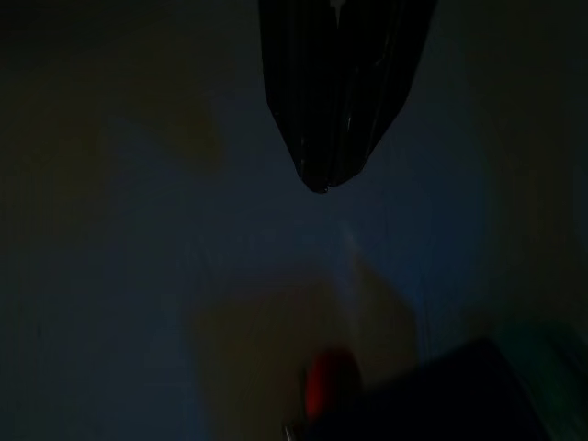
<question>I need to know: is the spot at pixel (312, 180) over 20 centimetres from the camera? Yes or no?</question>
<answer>no</answer>
